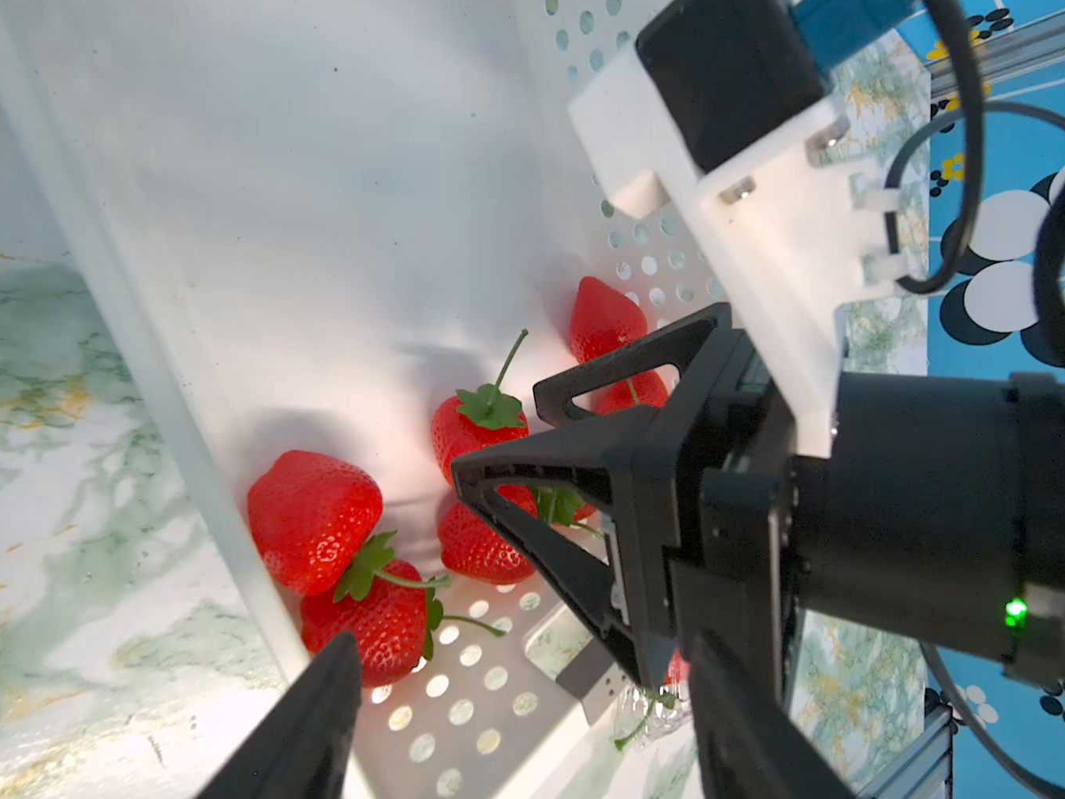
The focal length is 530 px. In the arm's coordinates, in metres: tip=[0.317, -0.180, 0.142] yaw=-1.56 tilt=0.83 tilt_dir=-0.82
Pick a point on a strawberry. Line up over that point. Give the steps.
Strawberry: pixel (313, 504)
Where the gripper would land: (321, 538)
Offset right in the image ≈ -0.001 m
Offset up in the image ≈ 0.009 m
Image right, in the arm's axes = (cos(yaw), sin(yaw)) = (cos(-1.56), sin(-1.56)) = (0.011, -1.000)
Image up, in the arm's axes = (-sin(yaw), cos(yaw)) = (1.000, 0.011)
Move = offset right × image right + offset up × image up = -0.001 × (0.011, -1.000) + 0.009 × (1.000, 0.011) = (0.009, 0.001) m
Target = tip + move = (0.317, -0.180) + (0.009, 0.001) = (0.326, -0.179) m
Length of the move = √(0.009² + 0.001²) = 0.009 m
Lined up to begin with (within 0.02 m)? 0.009 < 0.02, so yes
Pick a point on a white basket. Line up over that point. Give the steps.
White basket: pixel (287, 94)
Where the gripper would land: (321, 538)
Offset right in the image ≈ -0.007 m
Offset up in the image ≈ 0.148 m
Image right, in the arm's axes = (cos(yaw), sin(yaw)) = (cos(-1.56), sin(-1.56)) = (0.011, -1.000)
Image up, in the arm's axes = (-sin(yaw), cos(yaw)) = (1.000, 0.011)
Move = offset right × image right + offset up × image up = -0.007 × (0.011, -1.000) + 0.148 × (1.000, 0.011) = (0.148, 0.009) m
Target = tip + move = (0.317, -0.180) + (0.148, 0.009) = (0.465, -0.171) m
Length of the move = √(0.148² + 0.009²) = 0.148 m
Lined up to begin with (within 0.02 m)? 0.148 ≥ 0.02, so no
